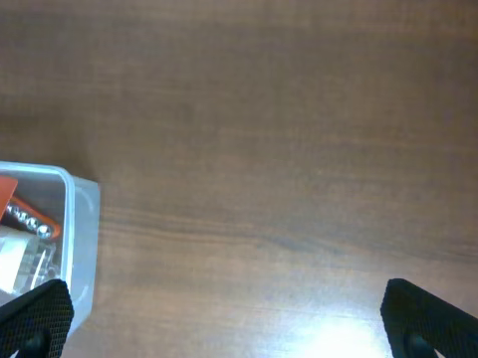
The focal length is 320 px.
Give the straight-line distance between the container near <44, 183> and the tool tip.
0.37 meters

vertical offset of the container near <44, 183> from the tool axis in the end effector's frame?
0.10 meters down

